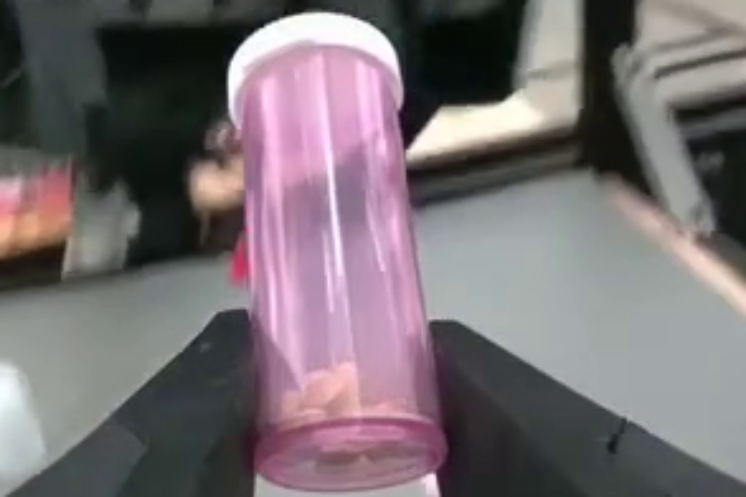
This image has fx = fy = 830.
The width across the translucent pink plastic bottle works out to 2.2 centimeters.
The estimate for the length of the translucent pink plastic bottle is 6.6 centimeters.
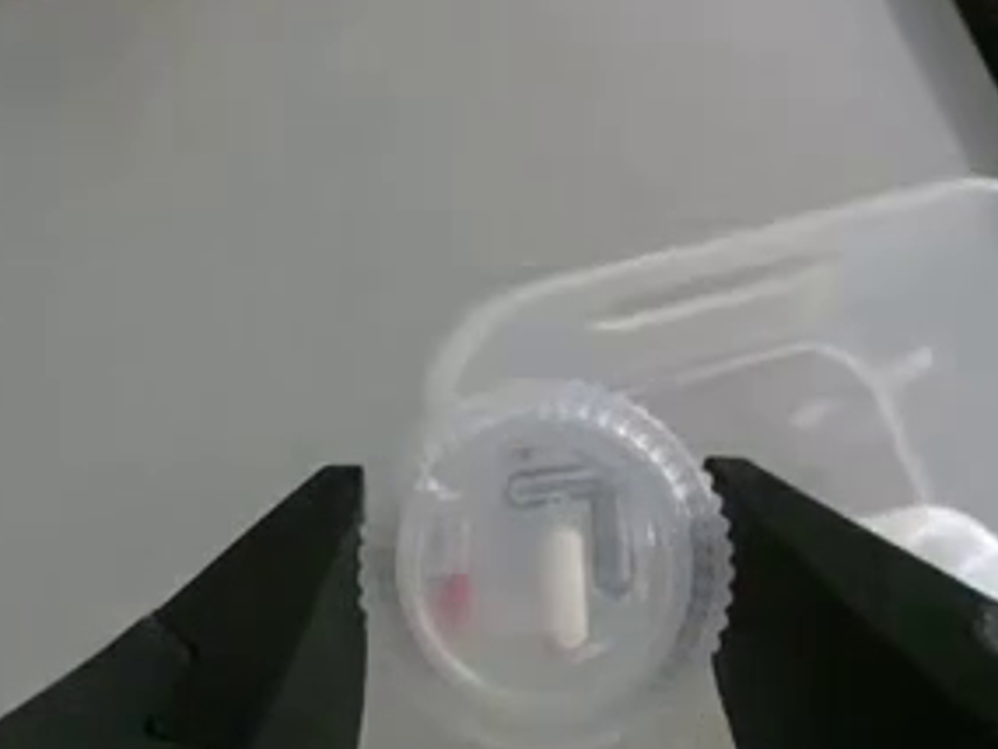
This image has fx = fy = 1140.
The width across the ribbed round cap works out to 2.8 centimeters.
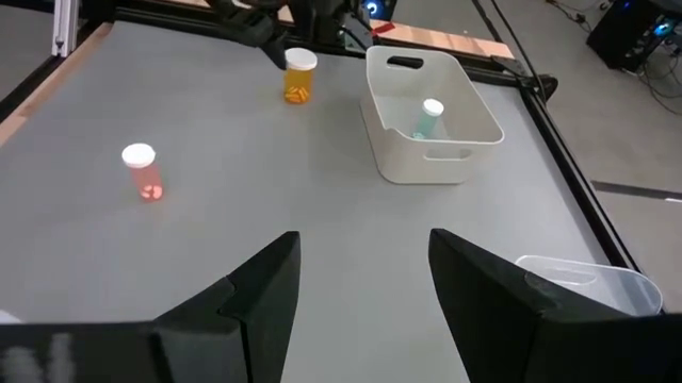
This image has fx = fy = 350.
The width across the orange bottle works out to 3.8 centimeters.
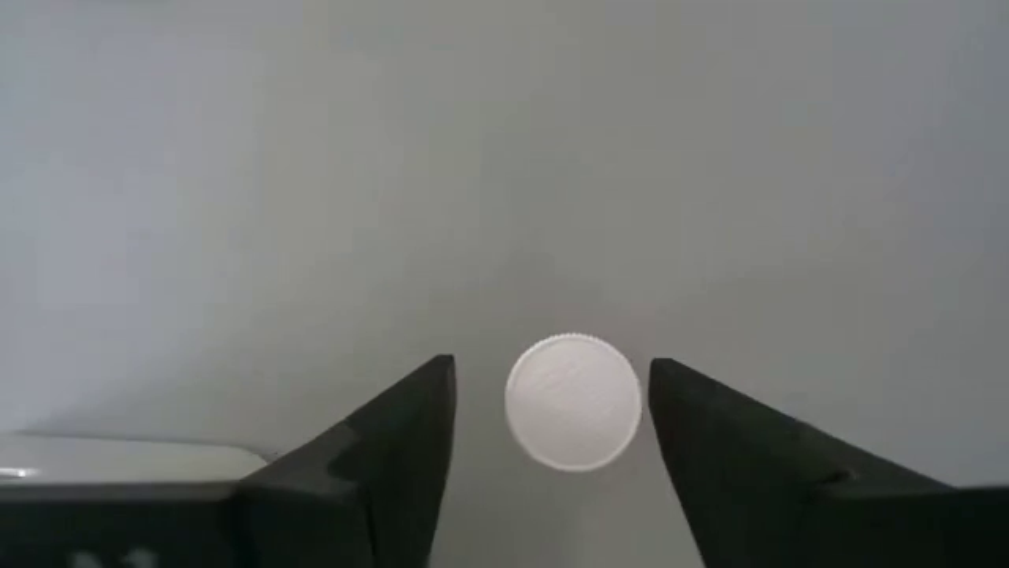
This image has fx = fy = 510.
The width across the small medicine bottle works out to 2.5 centimeters.
